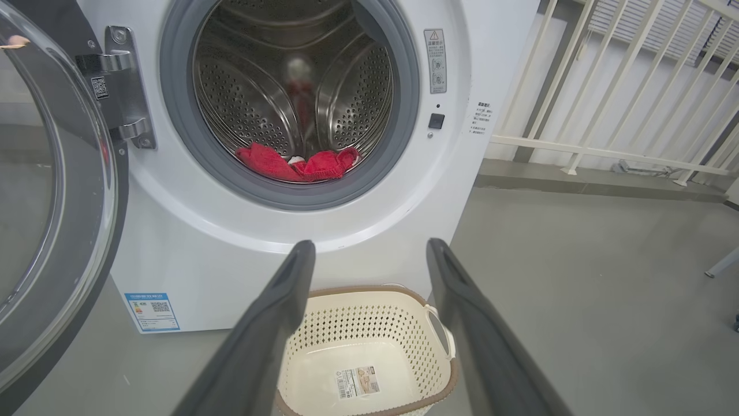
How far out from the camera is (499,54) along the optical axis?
0.385 m

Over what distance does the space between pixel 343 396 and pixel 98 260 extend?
17.89 inches

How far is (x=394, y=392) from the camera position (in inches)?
21.61

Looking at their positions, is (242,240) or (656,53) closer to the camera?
(242,240)

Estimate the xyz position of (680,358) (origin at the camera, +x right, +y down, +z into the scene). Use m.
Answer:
(0.850, 0.372, 0.727)

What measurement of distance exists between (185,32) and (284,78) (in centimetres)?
39.2

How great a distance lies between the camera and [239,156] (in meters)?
0.485

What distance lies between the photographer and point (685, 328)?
0.827m

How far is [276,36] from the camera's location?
61.4cm

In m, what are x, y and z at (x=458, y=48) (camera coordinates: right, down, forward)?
(0.120, -0.241, 0.383)

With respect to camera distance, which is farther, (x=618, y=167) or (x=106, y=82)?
(x=618, y=167)

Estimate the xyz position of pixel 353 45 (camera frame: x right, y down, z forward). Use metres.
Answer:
(-0.040, -0.408, 0.639)

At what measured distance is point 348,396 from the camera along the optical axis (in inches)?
20.86

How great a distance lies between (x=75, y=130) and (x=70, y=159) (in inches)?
1.27

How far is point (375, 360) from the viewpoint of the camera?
596 mm

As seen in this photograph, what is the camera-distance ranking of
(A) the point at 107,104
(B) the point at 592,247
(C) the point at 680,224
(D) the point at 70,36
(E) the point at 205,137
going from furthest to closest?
(C) the point at 680,224 → (B) the point at 592,247 → (E) the point at 205,137 → (A) the point at 107,104 → (D) the point at 70,36

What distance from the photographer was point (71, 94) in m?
0.192

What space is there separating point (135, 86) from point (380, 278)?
19.24 inches

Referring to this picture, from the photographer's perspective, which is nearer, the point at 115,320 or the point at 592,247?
the point at 115,320

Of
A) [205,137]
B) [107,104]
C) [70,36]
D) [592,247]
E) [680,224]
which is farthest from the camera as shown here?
[680,224]

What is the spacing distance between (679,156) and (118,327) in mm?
2904

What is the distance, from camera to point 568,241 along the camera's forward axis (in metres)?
1.168

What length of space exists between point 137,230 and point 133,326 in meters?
0.298
